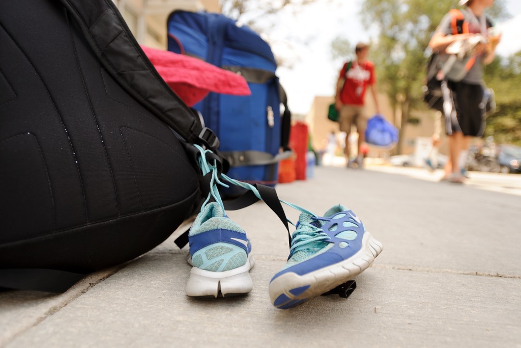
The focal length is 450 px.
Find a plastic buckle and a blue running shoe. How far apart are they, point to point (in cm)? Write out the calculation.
Plastic buckle: pixel (343, 289), depth ≈ 70.3 cm
Blue running shoe: pixel (323, 257), depth ≈ 63.6 cm
Difference across the image ≈ 7.5 cm
Depth difference = 70.3 - 63.6 = 6.7 cm
Straight-line distance = sqrt(difference across the image^2 + depth difference^2) = sqrt(7.5^2 + 6.7^2) = 10.1 cm
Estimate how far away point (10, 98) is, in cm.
62.8
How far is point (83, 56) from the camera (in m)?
0.716
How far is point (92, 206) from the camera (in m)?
0.671
